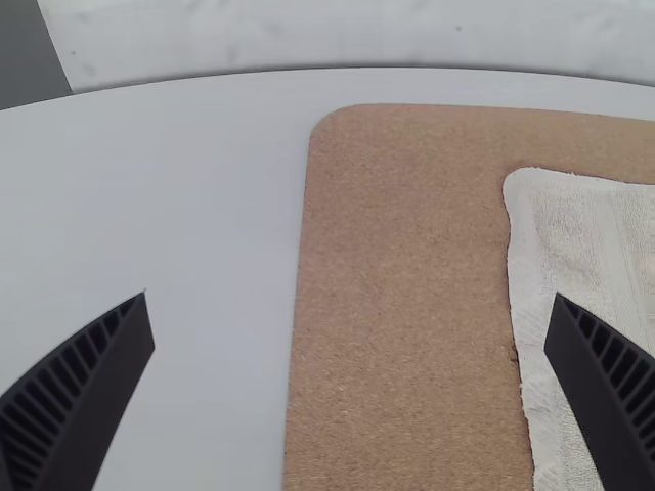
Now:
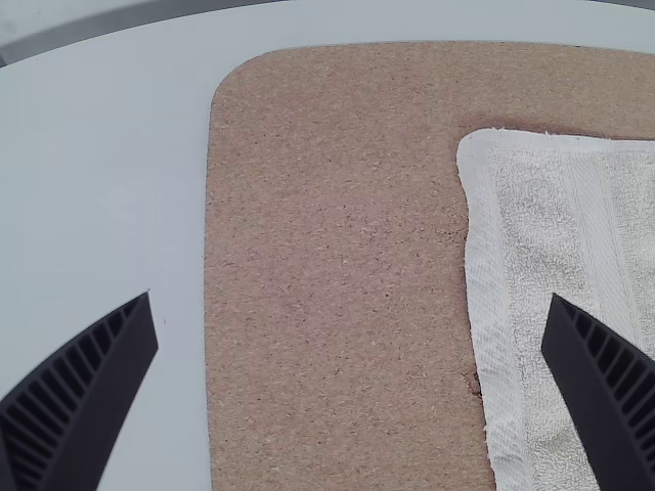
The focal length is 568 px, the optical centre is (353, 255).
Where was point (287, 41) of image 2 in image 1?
[370, 98]
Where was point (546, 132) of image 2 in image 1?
[572, 173]
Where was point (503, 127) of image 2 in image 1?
[539, 167]
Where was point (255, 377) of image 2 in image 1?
[335, 338]
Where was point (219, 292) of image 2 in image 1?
[310, 273]
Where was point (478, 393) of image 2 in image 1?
[515, 360]
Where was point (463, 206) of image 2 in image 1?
[506, 224]
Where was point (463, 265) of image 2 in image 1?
[505, 265]
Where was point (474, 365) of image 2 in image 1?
[512, 339]
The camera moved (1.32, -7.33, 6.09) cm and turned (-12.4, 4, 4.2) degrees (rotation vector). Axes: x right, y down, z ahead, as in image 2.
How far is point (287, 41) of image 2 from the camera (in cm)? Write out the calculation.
Match in image 1: (370, 98)
Lens distortion: too large to triangulate
Depth ≈ 30.5 cm
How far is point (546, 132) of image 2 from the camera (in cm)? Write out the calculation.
Match in image 1: (572, 173)
Lens distortion: too large to triangulate
Depth ≈ 28.1 cm
